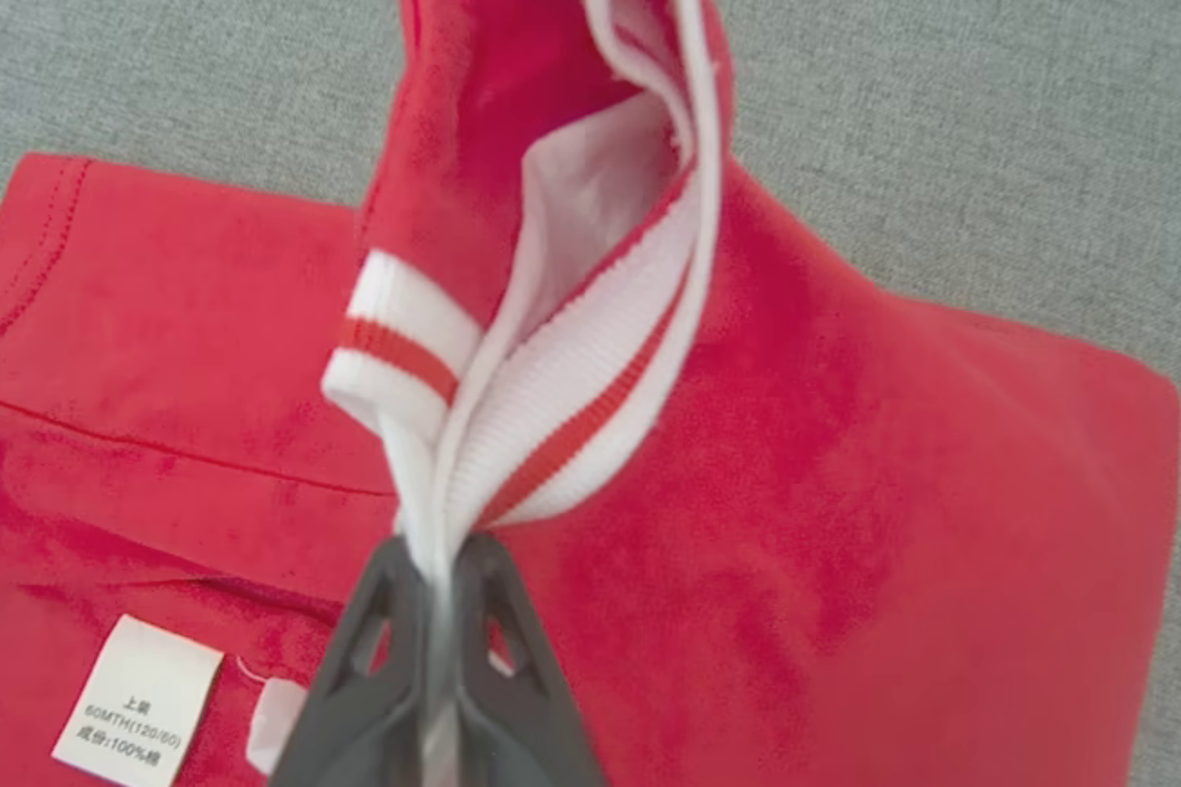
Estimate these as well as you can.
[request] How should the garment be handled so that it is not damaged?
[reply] It should be gripped gently and lifted slowly so that the fabric does not stretch or snag.
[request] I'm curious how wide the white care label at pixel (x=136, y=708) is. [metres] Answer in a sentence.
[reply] Measured across, the white care label at pixel (x=136, y=708) comes to 0.025 m.
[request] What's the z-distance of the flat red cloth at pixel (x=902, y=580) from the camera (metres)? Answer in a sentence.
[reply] The camera is separated from the flat red cloth at pixel (x=902, y=580) by 0.163 m.
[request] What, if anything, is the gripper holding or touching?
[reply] The garment's white ribbed trim.
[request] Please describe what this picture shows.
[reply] The picture shows a dark two-fingered gripper and a red garment with white ribbed trim and a printed white tag, lying on a grey woven surface.
